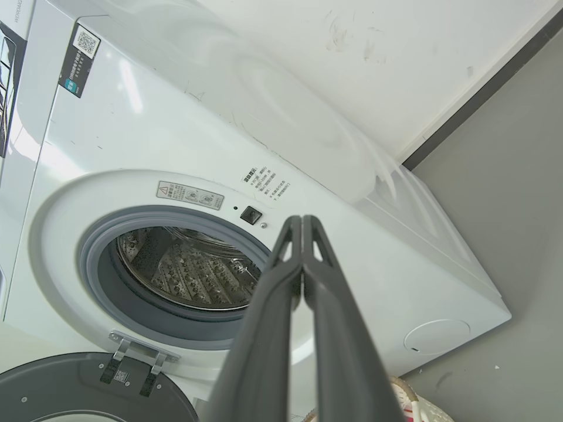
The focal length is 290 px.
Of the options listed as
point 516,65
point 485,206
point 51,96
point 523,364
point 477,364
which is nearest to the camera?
point 51,96

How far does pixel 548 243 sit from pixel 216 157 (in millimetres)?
595

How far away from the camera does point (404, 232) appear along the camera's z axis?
40.8cm

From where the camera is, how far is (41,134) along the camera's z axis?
325 millimetres

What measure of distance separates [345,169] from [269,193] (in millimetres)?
155

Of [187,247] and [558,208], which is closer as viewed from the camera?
[558,208]

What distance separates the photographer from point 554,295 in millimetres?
440

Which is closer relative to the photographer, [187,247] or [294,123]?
[294,123]

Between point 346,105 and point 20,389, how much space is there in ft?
3.150

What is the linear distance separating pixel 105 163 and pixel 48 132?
6.5 centimetres

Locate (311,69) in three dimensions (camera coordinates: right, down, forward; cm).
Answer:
(8.8, -41.2, 82.9)

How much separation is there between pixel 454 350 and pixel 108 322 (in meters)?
0.660

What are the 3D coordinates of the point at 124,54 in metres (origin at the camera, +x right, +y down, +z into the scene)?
(-0.145, -0.145, 0.270)

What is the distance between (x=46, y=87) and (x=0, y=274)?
1.203 ft

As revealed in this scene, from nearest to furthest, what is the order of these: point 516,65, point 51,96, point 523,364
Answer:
point 51,96, point 523,364, point 516,65

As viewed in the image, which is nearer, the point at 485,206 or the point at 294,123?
the point at 294,123

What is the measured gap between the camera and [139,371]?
56.0cm

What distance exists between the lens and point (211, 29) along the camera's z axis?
0.533 meters

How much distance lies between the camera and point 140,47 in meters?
0.288

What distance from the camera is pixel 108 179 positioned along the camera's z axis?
366 mm

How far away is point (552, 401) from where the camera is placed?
37.6 centimetres

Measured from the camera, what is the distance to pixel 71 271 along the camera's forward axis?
0.478m

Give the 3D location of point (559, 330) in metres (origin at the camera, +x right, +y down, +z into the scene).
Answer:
(0.431, 0.187, 0.410)
